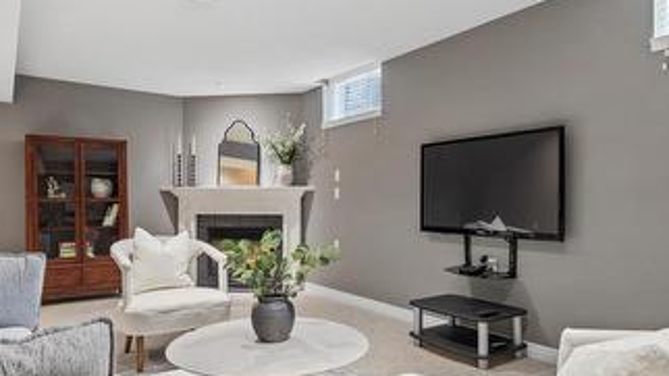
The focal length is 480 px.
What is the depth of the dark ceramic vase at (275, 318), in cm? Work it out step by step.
Endpoints: (273, 294), (273, 343)
Physical size ≈ 22.8 cm
Apparent size = 343 − 294 = 49 px
Distance from the camera = focal length × physical size / apparent size = 480 × 22.8 / 49 = 223.3 cm
